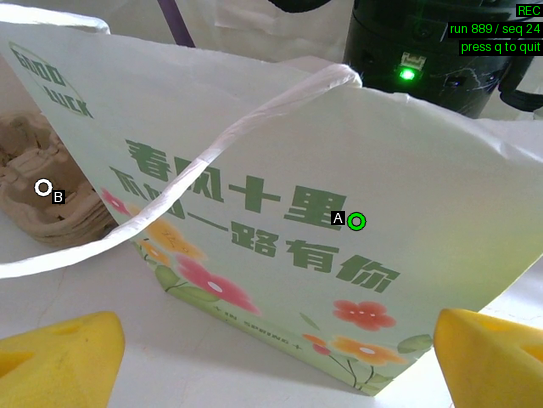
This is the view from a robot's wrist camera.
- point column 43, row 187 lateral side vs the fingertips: left
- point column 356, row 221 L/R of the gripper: right
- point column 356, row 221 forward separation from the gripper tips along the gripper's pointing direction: 1.9 cm
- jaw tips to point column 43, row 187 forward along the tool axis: 24.6 cm
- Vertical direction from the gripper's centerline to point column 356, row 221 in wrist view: up
